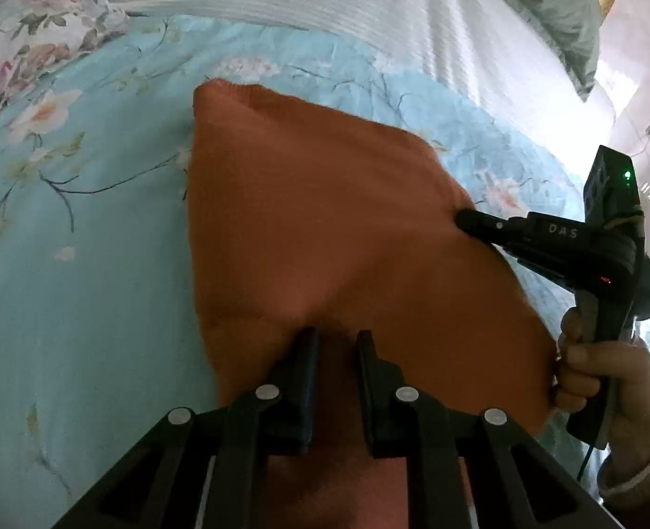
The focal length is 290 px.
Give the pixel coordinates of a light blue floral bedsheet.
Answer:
(83, 276)

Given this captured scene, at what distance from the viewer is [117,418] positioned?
9.0 centimetres

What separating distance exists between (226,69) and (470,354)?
0.339 meters

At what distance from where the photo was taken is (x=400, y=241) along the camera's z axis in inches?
6.04

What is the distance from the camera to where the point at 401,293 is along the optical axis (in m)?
0.136

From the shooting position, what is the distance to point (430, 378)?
11.8 centimetres

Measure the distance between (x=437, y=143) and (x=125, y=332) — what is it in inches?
14.67

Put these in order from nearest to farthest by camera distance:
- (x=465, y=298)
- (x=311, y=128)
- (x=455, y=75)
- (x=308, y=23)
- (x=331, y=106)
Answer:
(x=465, y=298) → (x=311, y=128) → (x=331, y=106) → (x=308, y=23) → (x=455, y=75)

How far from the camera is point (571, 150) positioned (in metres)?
0.540

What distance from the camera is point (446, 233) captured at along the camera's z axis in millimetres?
180

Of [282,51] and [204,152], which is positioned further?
[282,51]

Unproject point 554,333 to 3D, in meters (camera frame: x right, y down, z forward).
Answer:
(0.220, 0.068, 0.210)

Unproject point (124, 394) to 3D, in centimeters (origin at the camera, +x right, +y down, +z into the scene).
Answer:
(-9.0, 5.8, 9.7)

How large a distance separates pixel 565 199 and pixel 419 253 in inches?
19.00

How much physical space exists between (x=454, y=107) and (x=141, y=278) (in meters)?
0.495

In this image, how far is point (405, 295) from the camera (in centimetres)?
13.6

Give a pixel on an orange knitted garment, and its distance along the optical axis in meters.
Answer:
(319, 209), 0.139 meters

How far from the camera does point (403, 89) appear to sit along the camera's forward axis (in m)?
0.360

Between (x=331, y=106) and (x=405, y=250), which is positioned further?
(x=331, y=106)
